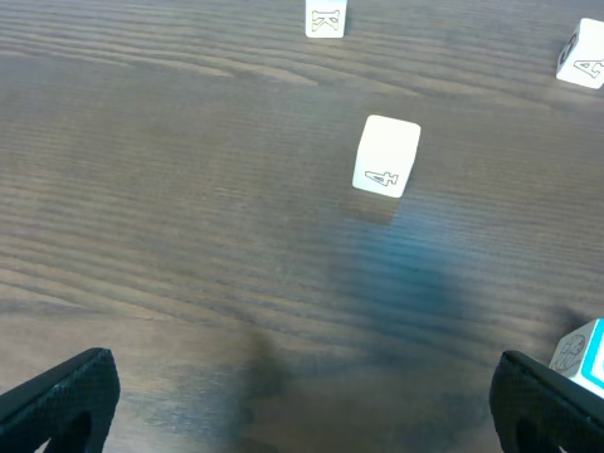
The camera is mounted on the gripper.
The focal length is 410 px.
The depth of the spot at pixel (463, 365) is 18.5 cm.
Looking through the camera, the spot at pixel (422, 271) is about 21.0 cm away.
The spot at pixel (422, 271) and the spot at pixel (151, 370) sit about 13.9 cm from each other.
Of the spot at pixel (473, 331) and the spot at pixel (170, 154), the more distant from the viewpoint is the spot at pixel (170, 154).
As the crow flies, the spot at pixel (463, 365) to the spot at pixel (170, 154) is 19.9 cm.
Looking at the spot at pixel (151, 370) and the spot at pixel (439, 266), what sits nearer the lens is the spot at pixel (151, 370).
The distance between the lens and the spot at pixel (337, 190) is 23.7 cm.
